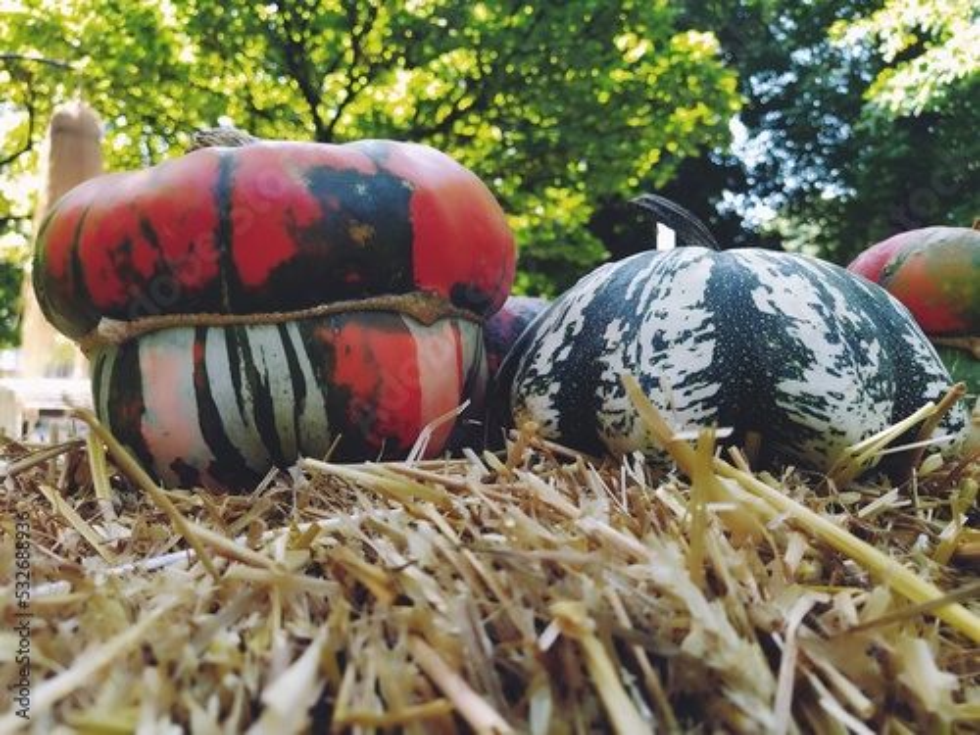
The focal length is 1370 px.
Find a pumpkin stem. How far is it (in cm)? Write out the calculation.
Position in the image: (677, 220)
Opposite edges: (637, 196), (720, 247)
Span in pixels = √((720 - 637)² + (247 - 196)²) = 97 px
Real span ≈ 5.3 cm
Depth = focal length · real span / span in pixels = 1370 · 5.3 / 97 = 74.9 cm
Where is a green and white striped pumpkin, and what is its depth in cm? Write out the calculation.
Position in the image: (726, 355)
Opposite edges: (514, 351), (941, 363)
Span in pixels = √((941 - 514)² + (363 - 351)²) = 427 px
Real span ≈ 20.2 cm
Depth = focal length · real span / span in pixels = 1370 · 20.2 / 427 = 64.8 cm
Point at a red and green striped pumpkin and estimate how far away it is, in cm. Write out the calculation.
Position in the image: (281, 302)
Opposite edges: (46, 314), (508, 287)
Span in pixels = √((508 - 46)² + (314 - 287)²) = 463 px
Real span ≈ 21.5 cm
Depth = focal length · real span / span in pixels = 1370 · 21.5 / 463 = 63.6 cm
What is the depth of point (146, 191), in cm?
63.1
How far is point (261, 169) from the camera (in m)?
0.63
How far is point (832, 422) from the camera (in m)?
0.62
